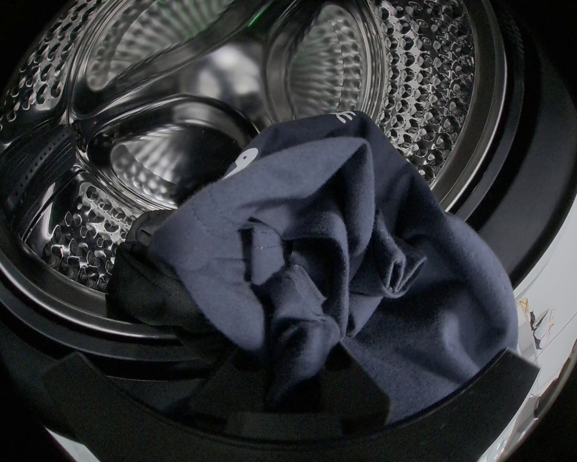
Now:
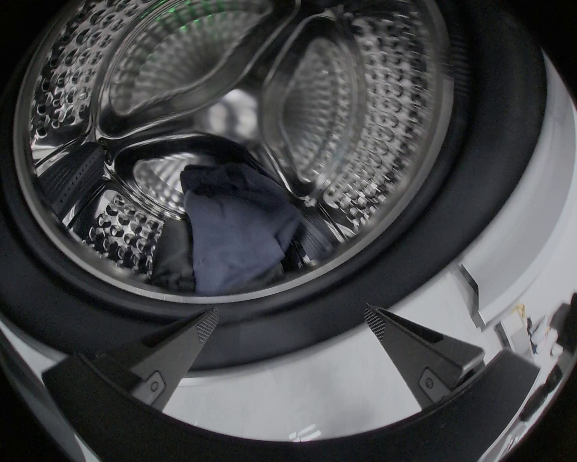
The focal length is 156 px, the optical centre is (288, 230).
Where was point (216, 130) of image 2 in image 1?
[207, 92]
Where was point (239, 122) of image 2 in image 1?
[235, 82]
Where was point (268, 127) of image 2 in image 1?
[272, 88]
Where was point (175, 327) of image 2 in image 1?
on the gripper
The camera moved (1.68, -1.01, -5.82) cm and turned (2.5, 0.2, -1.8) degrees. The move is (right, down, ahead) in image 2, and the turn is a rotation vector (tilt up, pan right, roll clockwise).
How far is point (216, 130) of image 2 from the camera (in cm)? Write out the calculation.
In image 1: (207, 92)
Lens distortion: too large to triangulate
Depth by eye ~ 20.5 cm
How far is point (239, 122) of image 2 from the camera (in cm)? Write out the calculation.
In image 1: (235, 82)
Lens distortion: too large to triangulate
Depth by eye ~ 20.8 cm
